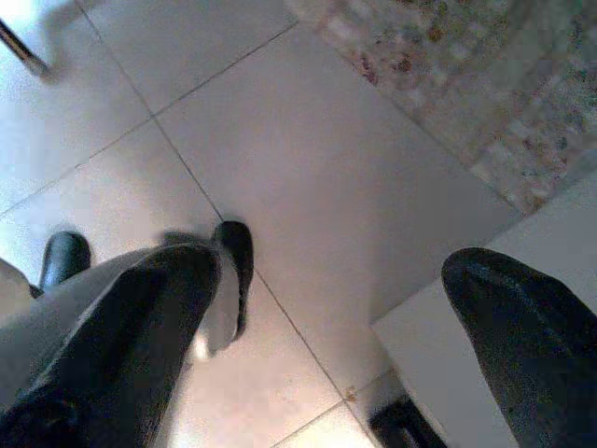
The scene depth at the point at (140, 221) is 24.0 inches.
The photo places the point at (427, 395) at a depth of 15.4 inches.
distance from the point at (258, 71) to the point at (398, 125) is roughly 9.6 inches
